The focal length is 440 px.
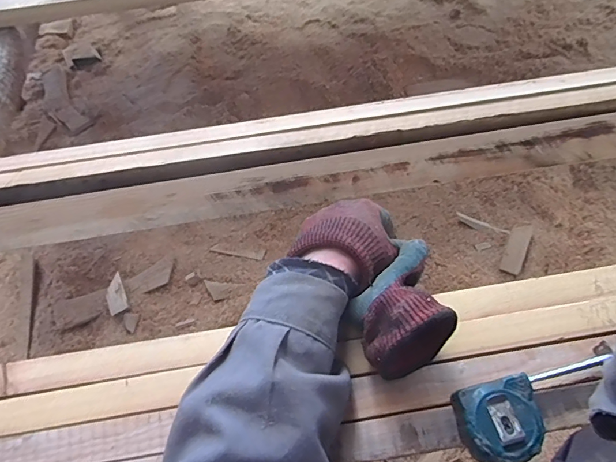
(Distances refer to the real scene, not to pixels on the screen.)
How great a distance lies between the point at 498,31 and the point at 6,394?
1472 mm

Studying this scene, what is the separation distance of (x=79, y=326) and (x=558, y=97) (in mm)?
960

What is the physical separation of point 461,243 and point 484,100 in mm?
545

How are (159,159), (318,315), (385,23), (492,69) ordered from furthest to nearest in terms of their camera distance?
1. (385,23)
2. (492,69)
3. (159,159)
4. (318,315)

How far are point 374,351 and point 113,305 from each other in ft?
2.44

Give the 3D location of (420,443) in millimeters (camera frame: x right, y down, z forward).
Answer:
(95, 179, 372)

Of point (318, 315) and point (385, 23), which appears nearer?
point (318, 315)

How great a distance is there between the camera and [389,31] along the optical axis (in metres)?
1.37

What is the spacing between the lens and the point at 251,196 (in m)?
0.52

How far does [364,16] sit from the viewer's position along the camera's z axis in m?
1.41

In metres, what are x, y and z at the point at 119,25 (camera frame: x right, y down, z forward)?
(-0.616, -0.671, 1.444)

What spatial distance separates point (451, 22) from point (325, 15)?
394 mm

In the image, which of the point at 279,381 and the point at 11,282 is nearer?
the point at 279,381

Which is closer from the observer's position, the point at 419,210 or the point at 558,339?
the point at 558,339

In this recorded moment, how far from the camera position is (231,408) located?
1.025ft

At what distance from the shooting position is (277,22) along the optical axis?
1.43m

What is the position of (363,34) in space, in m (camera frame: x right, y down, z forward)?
(0.168, -0.598, 1.353)

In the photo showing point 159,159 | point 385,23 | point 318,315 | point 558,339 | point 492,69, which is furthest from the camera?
point 385,23

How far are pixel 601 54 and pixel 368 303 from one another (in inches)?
51.63

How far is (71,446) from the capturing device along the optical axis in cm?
38.6

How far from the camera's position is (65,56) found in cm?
136.6

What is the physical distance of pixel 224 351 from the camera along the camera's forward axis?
14.17 inches

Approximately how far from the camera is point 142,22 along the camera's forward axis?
146.1 centimetres
